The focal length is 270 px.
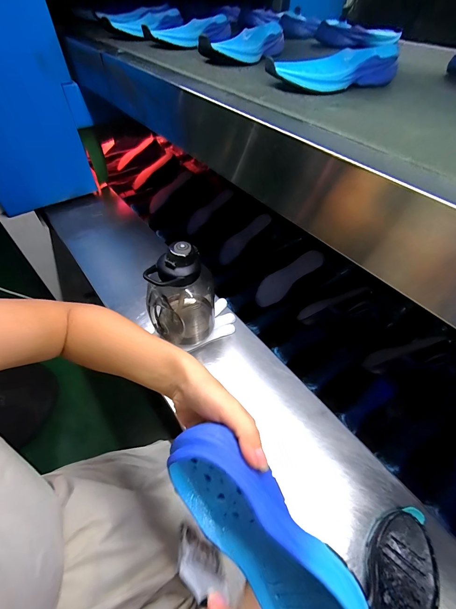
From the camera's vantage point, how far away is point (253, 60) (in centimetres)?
53.8

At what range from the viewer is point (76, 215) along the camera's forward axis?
0.83 metres

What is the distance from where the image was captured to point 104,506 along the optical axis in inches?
13.12

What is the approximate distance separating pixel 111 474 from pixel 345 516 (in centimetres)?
36.0

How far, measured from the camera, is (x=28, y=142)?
87.9 centimetres

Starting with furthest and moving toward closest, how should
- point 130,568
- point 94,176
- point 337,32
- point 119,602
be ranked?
1. point 94,176
2. point 337,32
3. point 130,568
4. point 119,602

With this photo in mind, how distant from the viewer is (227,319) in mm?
627

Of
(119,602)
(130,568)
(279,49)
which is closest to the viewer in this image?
(119,602)

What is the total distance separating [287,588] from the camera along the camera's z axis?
0.774 ft

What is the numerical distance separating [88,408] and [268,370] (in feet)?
2.67

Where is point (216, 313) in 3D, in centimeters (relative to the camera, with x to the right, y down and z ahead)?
(-2.7, 2.0, 64.5)

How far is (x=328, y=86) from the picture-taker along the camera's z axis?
42.5 centimetres

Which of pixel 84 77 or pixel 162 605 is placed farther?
pixel 84 77

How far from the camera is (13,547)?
0.594 ft

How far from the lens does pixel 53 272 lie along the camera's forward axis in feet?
2.98

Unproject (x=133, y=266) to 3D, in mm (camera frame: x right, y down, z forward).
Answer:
(-263, -106, 768)

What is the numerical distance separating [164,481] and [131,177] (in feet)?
3.15

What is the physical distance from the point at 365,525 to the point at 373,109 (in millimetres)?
603

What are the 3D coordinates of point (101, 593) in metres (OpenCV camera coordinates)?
(-0.125, 0.285, 0.272)

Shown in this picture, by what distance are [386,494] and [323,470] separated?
3.87 inches

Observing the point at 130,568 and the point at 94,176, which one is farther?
the point at 94,176

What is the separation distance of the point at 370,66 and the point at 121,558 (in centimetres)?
74.9
